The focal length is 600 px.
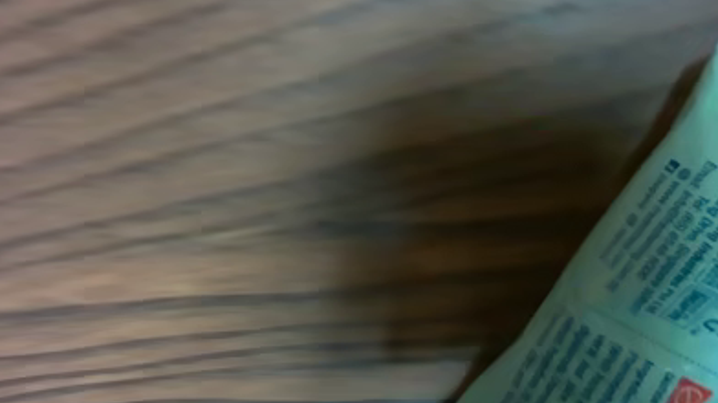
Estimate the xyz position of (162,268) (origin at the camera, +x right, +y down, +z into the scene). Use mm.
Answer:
(-38, 13, 120)

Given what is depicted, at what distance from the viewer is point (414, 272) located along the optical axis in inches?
4.20

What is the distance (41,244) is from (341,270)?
0.202 feet

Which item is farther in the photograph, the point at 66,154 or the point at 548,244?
the point at 66,154

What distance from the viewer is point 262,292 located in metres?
0.115

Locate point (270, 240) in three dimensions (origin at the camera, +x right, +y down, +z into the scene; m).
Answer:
(-0.016, 0.007, 0.113)

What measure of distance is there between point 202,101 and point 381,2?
1.45 inches

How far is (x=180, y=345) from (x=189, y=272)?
16mm

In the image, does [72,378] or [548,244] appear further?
[72,378]

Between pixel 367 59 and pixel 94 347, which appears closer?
pixel 367 59

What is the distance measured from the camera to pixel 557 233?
99 millimetres

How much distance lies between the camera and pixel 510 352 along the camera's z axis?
103 mm

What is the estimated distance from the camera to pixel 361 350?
0.367ft

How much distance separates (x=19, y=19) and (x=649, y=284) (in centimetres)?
12.1

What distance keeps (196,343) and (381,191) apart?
4.9 cm

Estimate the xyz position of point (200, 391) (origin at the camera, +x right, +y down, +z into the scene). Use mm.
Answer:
(-31, 38, 122)

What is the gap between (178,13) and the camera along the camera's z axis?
111 mm

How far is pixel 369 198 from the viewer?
0.351 feet

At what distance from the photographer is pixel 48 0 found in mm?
117

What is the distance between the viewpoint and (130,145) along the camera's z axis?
11.7 centimetres
